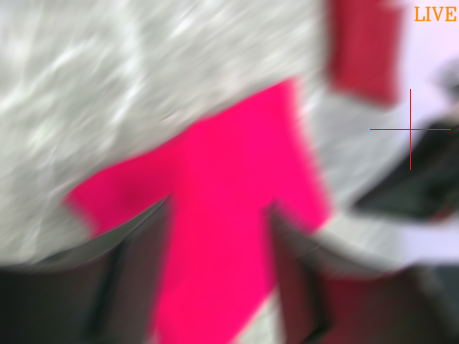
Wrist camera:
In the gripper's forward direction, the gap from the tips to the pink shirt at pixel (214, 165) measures 98 millimetres.
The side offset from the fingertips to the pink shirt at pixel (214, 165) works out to 9 millimetres left.
